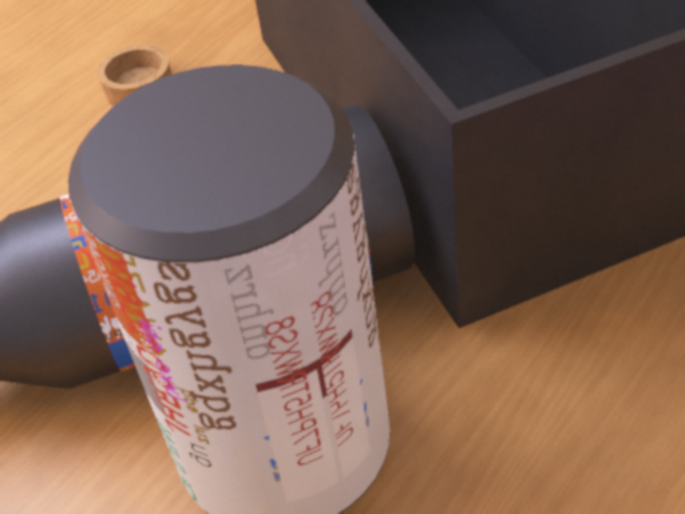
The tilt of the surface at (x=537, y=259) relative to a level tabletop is 90°.
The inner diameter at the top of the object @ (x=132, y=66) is 2.5 cm.
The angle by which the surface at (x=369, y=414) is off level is 90°.
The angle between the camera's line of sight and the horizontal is 46°.
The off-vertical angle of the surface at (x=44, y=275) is 58°.
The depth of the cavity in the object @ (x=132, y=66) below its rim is 0.9 cm.
